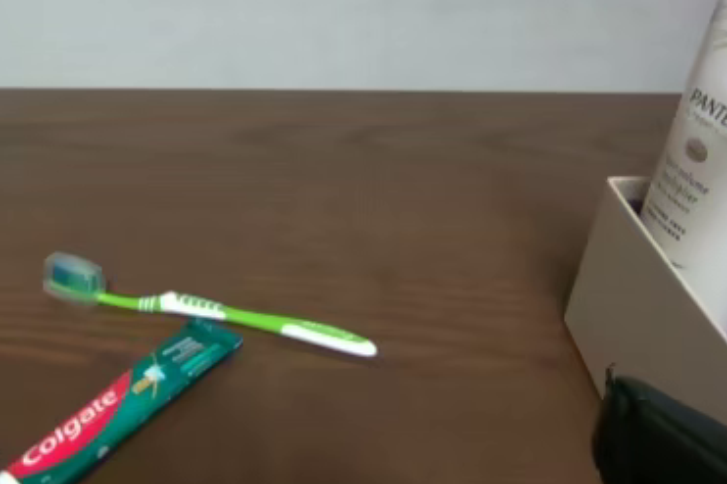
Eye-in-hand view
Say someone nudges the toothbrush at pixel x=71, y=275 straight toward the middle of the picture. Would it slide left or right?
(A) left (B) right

B

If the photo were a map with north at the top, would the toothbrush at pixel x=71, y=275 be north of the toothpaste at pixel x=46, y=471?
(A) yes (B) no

A

